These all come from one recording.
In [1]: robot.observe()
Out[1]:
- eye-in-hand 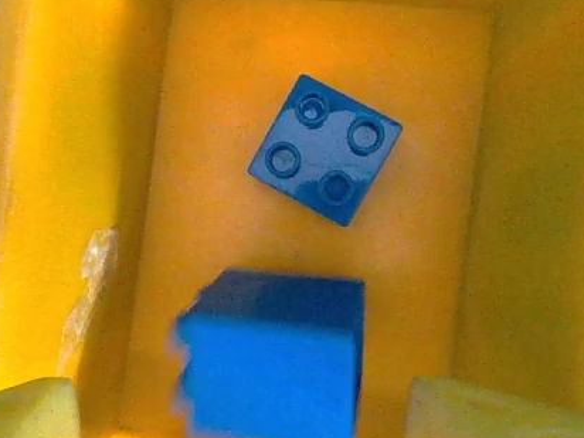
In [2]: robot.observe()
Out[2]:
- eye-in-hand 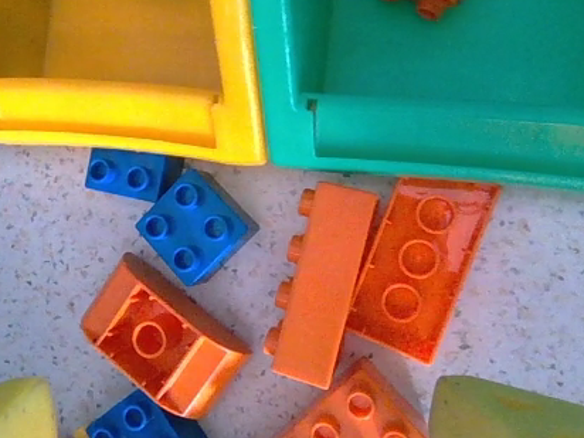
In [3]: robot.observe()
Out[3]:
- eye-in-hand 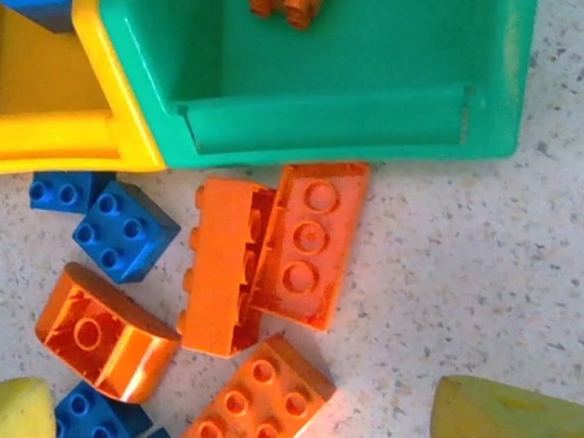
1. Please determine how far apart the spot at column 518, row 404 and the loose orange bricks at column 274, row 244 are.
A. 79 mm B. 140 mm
B.
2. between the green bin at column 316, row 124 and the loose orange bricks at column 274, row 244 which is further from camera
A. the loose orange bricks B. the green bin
A.
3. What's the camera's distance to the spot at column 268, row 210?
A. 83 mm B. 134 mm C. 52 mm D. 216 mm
D.
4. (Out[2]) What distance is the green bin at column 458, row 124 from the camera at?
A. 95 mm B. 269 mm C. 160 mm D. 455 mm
C.
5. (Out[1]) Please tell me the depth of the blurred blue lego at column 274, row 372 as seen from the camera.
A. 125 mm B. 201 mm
A.
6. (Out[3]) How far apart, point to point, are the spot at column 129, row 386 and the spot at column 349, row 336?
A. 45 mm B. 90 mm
B.
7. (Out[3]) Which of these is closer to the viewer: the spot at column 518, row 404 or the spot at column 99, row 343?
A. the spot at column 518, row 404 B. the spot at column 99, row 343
A.
